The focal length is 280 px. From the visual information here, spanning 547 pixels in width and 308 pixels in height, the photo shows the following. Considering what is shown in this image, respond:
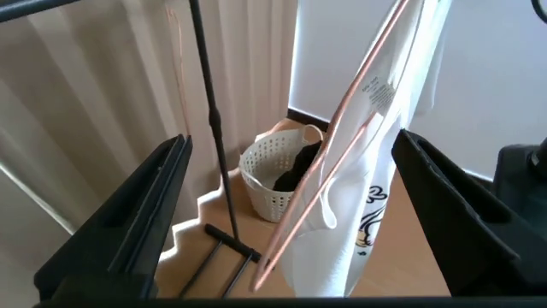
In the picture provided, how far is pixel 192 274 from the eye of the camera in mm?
1278

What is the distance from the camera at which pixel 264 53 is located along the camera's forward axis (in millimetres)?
1395

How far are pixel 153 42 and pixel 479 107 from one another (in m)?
1.466

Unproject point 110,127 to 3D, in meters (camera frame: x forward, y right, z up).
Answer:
(0.838, -0.483, 0.081)

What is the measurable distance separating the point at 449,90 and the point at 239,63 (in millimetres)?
1036

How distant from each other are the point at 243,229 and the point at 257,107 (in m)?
0.676

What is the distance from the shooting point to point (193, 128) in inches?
46.05

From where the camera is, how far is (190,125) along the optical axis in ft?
3.749

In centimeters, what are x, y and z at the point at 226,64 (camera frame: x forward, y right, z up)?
(116.1, -18.6, 37.5)

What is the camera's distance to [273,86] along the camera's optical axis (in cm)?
165.3

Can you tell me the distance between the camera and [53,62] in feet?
2.041

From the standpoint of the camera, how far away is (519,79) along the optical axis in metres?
1.195

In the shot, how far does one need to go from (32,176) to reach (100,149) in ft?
0.608

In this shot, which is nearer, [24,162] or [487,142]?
[24,162]

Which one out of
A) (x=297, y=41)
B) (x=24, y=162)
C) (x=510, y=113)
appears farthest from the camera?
(x=297, y=41)

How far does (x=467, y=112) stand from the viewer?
139.2 centimetres

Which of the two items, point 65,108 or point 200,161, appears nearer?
point 65,108

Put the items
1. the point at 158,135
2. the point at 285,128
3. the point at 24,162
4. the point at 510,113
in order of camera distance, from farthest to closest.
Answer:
1. the point at 285,128
2. the point at 510,113
3. the point at 158,135
4. the point at 24,162

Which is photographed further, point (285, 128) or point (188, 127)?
point (285, 128)

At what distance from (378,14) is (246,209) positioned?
1.176 metres

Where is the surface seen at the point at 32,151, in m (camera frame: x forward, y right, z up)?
(0.674, -0.578, 0.009)

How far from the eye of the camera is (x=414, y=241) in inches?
54.48

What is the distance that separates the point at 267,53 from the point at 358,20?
1.599 feet
